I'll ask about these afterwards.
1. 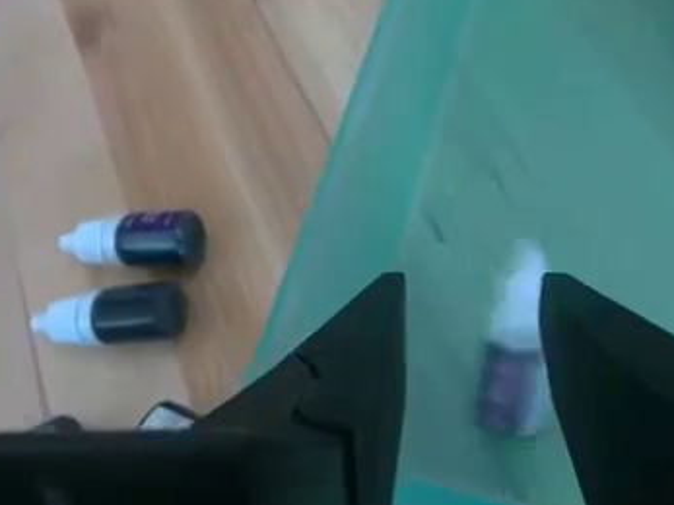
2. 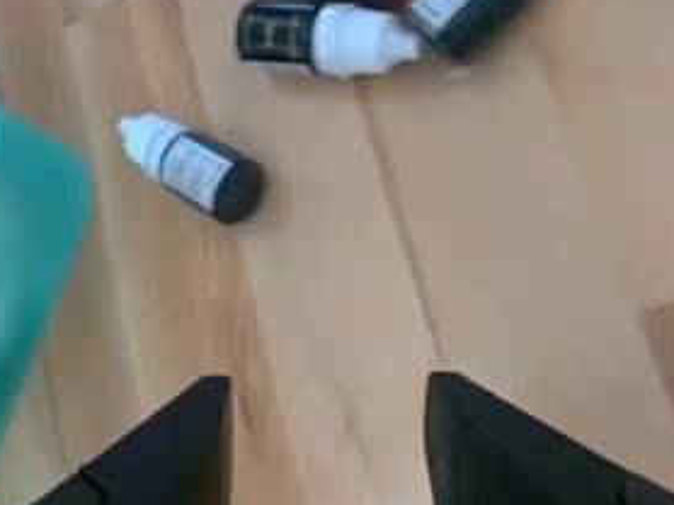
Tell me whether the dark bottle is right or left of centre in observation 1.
left
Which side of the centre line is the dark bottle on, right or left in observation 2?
left
